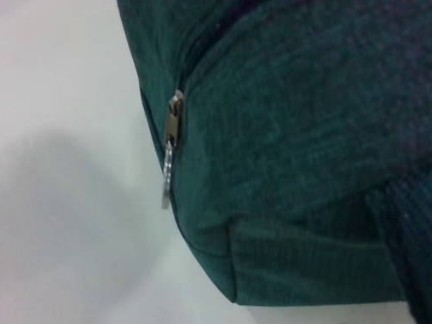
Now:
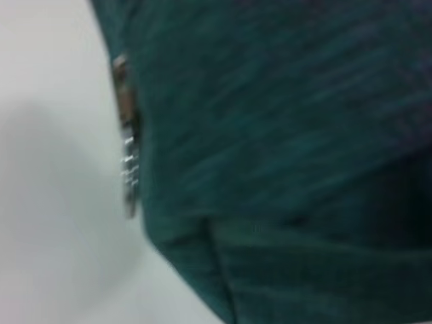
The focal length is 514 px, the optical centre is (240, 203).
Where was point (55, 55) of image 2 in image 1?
[76, 88]
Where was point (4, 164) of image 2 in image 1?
[35, 181]
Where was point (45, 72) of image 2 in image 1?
[68, 102]
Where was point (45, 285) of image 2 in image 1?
[74, 280]
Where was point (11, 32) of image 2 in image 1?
[37, 69]
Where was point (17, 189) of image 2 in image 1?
[47, 201]
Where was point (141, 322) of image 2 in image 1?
[156, 308]
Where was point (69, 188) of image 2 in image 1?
[92, 199]
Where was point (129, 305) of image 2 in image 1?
[145, 294]
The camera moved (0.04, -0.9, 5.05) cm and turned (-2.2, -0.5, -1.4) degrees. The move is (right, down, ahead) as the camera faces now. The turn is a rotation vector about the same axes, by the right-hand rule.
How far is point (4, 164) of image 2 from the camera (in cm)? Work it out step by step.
Same point in image 1: (35, 181)
Lens distortion: small
Corrected for the turn = (35, 181) rotated by (2.2, 0.5, 1.4) degrees = (41, 156)
Parallax in x = 41 − 4 = 37 px
Pixels from centre = 41 − 240 = -199 px
Depth = (focal length × move right − pixels from centre × move ahead) / parallax = (514 × 0.04 − (-199) × 5.05) / 37 = (20.56 − (-1004.95)) / 37 = 1025.51 / 37 = 27.7 cm
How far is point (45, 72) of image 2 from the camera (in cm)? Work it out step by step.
Same point in image 1: (68, 102)
Lens distortion: small
Corrected for the turn = (68, 102) rotated by (2.2, 0.5, 1.4) degrees = (74, 78)
Parallax in x = 74 − 45 = 29 px
Pixels from centre = 74 − 240 = -166 px
Depth = (focal length × move right − pixels from centre × move ahead) / parallax = (514 × 0.04 − (-166) × 5.05) / 29 = (20.56 − (-838.3)) / 29 = 858.86 / 29 = 29.6 cm
